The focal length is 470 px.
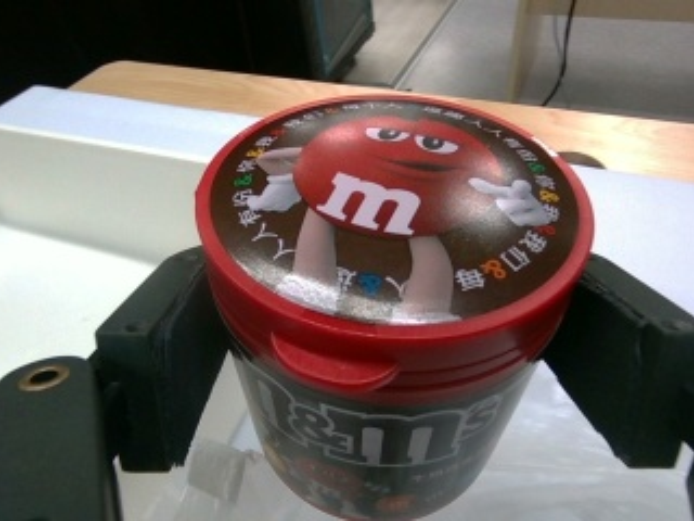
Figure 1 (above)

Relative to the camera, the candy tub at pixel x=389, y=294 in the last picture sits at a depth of 6.2 cm.
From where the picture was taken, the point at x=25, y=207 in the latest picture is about 32.6 cm away.
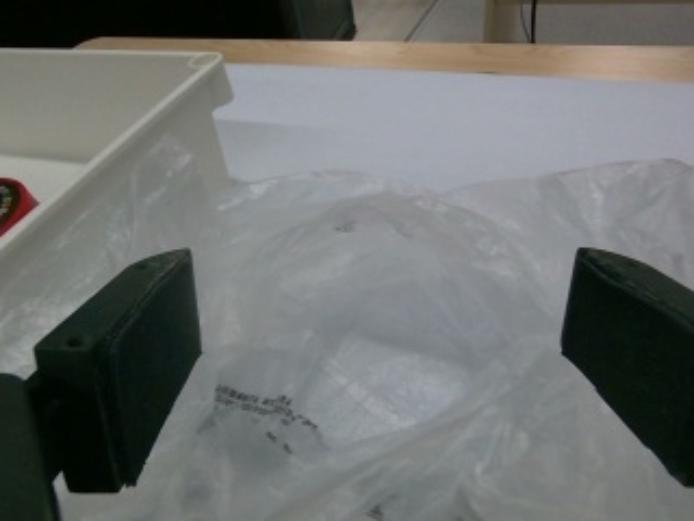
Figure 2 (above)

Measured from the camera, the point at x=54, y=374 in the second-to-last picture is 6.5 cm away.
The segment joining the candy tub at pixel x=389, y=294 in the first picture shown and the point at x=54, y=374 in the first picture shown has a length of 4.7 cm.
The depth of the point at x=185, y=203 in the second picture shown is 25.4 cm.
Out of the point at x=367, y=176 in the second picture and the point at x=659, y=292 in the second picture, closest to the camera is the point at x=659, y=292 in the second picture.
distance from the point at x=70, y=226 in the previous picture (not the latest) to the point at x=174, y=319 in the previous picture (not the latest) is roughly 29.5 cm
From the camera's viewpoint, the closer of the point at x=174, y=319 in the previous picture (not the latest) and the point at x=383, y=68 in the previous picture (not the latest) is the point at x=174, y=319 in the previous picture (not the latest).
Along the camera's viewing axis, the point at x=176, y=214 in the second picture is 25.0 cm out.
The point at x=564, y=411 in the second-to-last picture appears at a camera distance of 20.5 cm.
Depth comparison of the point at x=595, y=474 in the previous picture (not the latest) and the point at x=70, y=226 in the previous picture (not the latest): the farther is the point at x=70, y=226 in the previous picture (not the latest).
